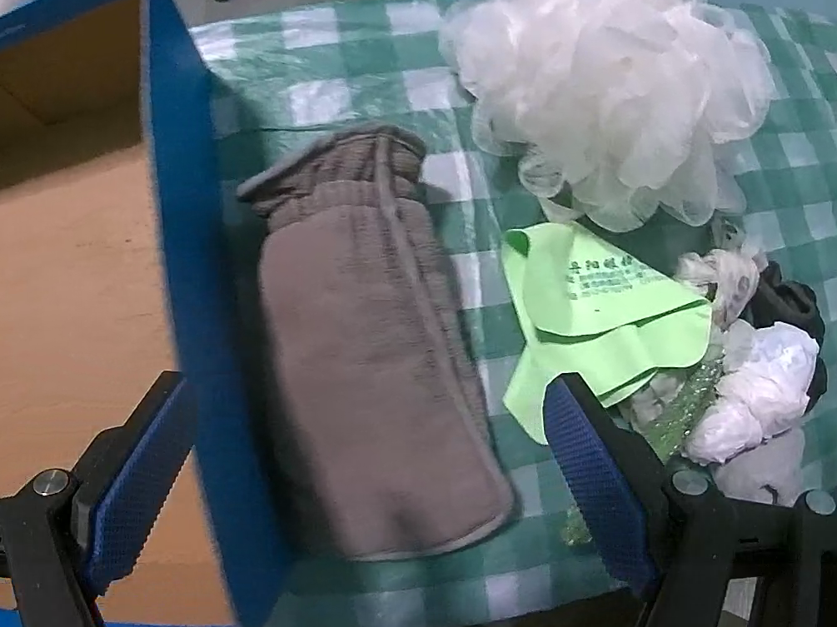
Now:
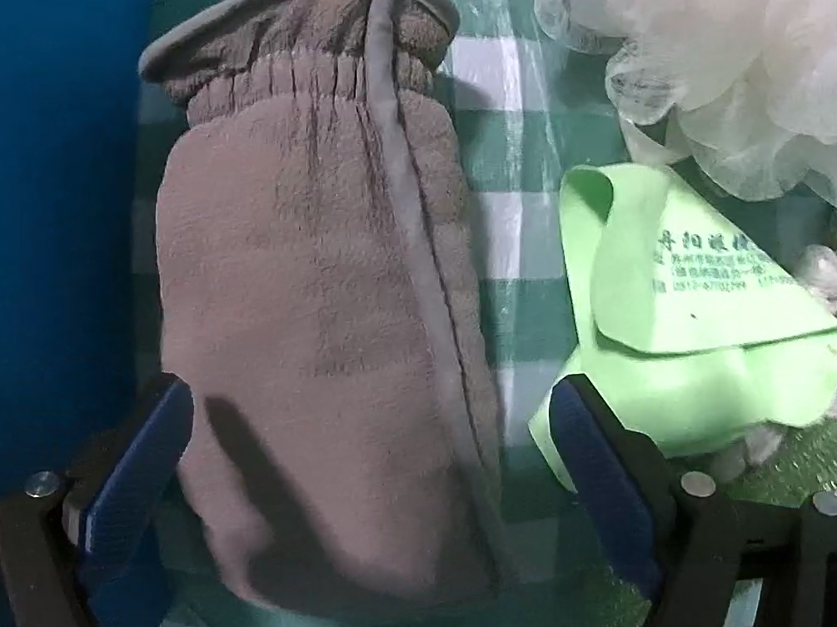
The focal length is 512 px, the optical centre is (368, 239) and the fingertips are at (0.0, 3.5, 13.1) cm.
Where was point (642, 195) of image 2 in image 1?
[550, 240]
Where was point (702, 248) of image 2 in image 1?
[600, 268]
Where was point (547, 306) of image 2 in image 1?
[502, 320]
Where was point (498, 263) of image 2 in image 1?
[467, 298]
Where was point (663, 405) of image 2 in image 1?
[587, 370]
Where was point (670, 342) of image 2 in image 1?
[584, 328]
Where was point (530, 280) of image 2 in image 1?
[489, 306]
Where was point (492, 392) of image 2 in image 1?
[475, 379]
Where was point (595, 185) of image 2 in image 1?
[519, 239]
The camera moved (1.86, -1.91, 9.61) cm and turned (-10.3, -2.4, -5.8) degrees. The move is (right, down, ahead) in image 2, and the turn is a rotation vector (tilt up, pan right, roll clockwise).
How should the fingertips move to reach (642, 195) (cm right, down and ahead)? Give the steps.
Same point in image 1: (550, 240)
Lens distortion: too large to triangulate
Depth ≈ 14.4 cm
Right of the camera ≈ 8.6 cm
Down from the camera ≈ -1.4 cm
From the fingertips = (right, down, depth) - fingertips = (8.6, -1.4, 14.4) - (0.0, 3.5, 13.1) = (8.6, -4.9, 1.3) cm
Would closing now pinch that exact spot? no
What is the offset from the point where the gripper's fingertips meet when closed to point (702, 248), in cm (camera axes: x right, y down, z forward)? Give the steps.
Same point in image 1: (600, 268)
Lens distortion: too large to triangulate
Depth ≈ 14.6 cm
Right of the camera ≈ 11.2 cm
Down from the camera ≈ 0.3 cm
From the fingertips = (right, down, depth) - fingertips = (11.2, 0.3, 14.6) - (0.0, 3.5, 13.1) = (11.2, -3.2, 1.5) cm
Would closing now pinch that exact spot? no
